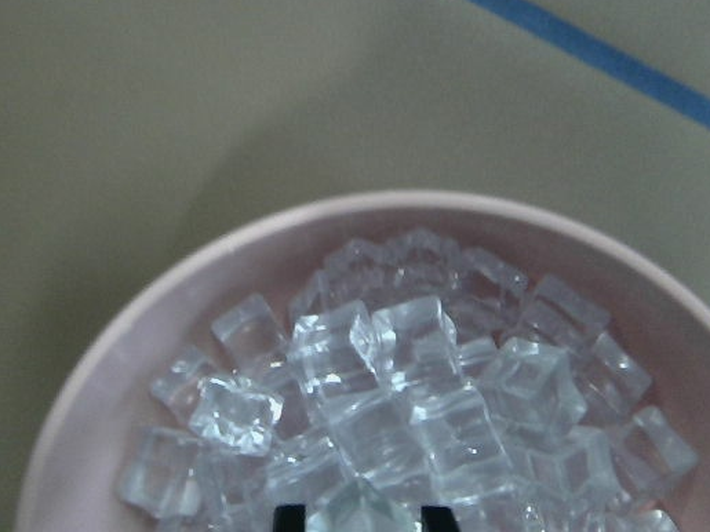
How wide is the ice at (239, 411) from the gripper's point of view?
roughly 2.3 cm
